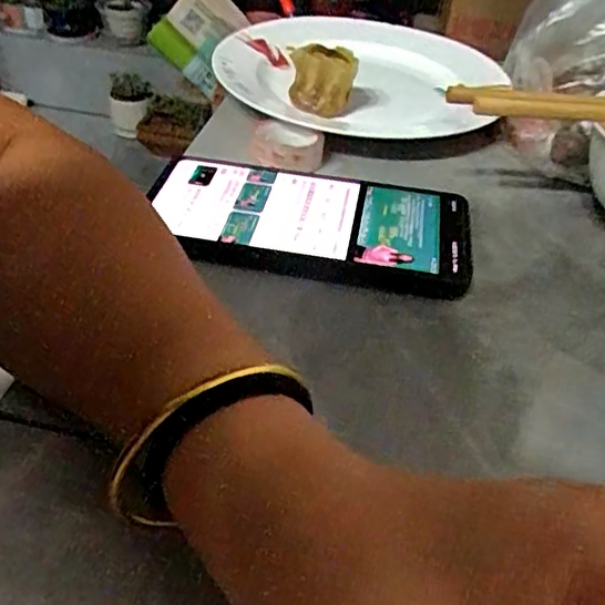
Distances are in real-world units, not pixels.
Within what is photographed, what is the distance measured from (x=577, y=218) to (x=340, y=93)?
0.548ft

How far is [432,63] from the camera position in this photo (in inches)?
18.36

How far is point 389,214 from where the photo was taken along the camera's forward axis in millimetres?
319

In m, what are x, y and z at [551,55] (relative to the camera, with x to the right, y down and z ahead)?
(0.158, -0.156, 0.391)

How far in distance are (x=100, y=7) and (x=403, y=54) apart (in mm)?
1698

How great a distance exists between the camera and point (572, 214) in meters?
0.358

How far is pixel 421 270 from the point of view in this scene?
287mm

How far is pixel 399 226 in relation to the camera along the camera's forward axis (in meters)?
0.309

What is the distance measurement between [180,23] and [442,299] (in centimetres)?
133.6

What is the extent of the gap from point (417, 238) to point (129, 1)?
178.4 centimetres

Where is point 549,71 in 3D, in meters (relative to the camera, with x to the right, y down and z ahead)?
(0.156, -0.146, 0.389)

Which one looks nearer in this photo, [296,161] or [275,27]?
[296,161]

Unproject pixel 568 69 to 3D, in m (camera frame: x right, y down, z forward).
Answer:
(0.160, -0.140, 0.369)

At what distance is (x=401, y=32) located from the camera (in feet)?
1.653

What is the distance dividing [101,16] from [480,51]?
1.715m

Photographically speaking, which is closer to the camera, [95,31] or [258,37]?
[258,37]

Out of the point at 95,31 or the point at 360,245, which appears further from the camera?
the point at 95,31

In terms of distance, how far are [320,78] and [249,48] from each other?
0.108 metres

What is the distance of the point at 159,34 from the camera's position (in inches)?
56.37

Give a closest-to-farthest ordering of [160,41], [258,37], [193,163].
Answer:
[193,163] < [258,37] < [160,41]

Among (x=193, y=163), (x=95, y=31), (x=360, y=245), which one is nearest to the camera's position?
(x=360, y=245)

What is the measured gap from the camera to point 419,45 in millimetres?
489

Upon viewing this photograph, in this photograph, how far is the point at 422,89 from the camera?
48.6 cm
